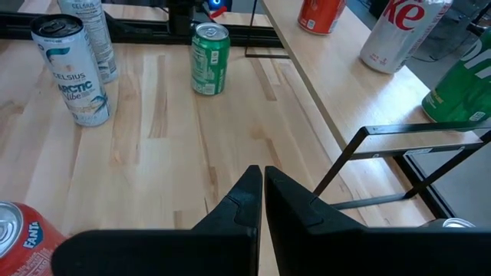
In real life, the green Sprite can at (210, 38) is about one hundred twenty-five millimetres long.
To grasp the green Sprite can at (210, 38), the gripper must open about sixty-two millimetres.
Comparing how far the red can at (321, 11) and the Diet Coke can at (408, 20) are from the camera, the nearer is the Diet Coke can.
